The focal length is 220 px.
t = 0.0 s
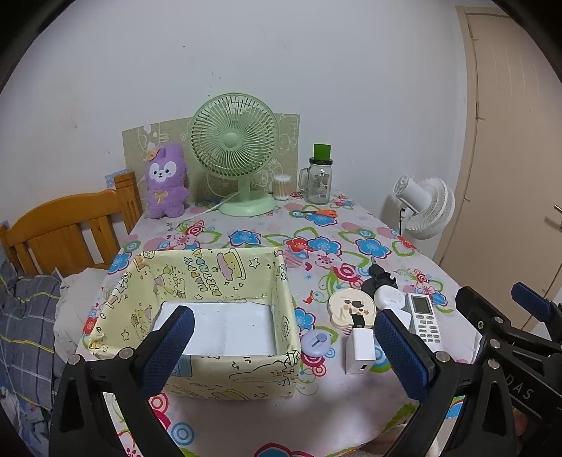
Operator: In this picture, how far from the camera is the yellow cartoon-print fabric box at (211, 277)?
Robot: 26.9 cm
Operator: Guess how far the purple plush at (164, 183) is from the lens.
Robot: 52.5 cm
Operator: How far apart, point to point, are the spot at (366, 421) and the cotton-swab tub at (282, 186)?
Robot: 63.7 cm
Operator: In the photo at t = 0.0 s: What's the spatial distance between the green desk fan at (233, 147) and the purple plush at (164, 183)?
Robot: 24.4 cm
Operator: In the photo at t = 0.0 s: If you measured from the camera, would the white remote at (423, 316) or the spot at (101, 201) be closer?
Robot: The white remote at (423, 316)
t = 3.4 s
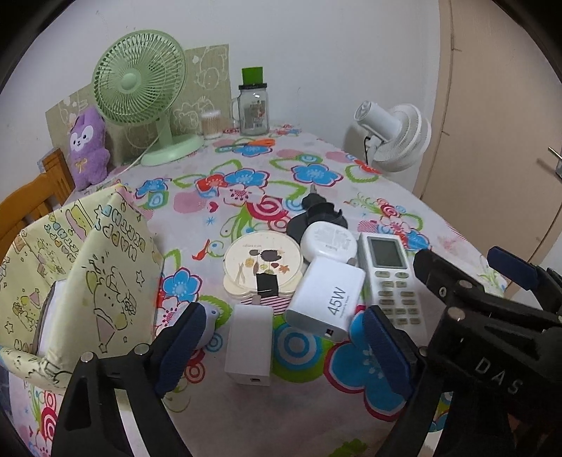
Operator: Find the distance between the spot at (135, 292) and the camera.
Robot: 12.9 cm
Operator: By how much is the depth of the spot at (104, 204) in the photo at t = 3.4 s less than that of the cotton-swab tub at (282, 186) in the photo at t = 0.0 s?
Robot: 53.3 cm
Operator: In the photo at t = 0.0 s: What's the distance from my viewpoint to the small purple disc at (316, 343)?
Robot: 24.5 cm
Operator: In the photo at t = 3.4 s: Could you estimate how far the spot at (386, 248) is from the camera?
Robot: 18.8 cm
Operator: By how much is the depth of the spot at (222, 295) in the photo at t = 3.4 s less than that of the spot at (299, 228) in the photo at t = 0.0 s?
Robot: 34.3 cm
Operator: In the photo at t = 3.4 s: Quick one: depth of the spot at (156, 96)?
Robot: 28.2 cm
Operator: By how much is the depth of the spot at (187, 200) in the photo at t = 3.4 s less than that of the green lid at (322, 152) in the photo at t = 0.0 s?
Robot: 30.2 cm
